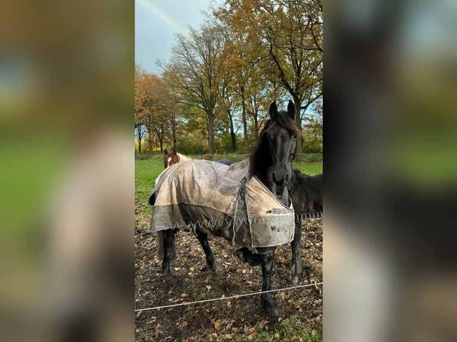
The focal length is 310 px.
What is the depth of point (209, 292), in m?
3.33
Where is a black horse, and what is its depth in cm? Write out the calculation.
Position in the image: (269, 174)
Endpoints: (219, 267), (294, 105)
Size in pixels = sqrt((294 - 219)^2 + (267 - 105)^2) = 179 px
Real size: about 180.9 cm
Distance = focal length * real size / size in pixels = 310 * 180.9 / 179 = 313.3 cm
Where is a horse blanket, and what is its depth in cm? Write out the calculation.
Position in the image: (221, 204)
Endpoints: (156, 185), (294, 224)
Size in pixels = sqrt((294 - 156)^2 + (224 - 185)^2) = 143 px
Real size: about 148.3 cm
Distance = focal length * real size / size in pixels = 310 * 148.3 / 143 = 321.5 cm
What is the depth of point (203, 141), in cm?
313.9
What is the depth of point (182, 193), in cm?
331.0
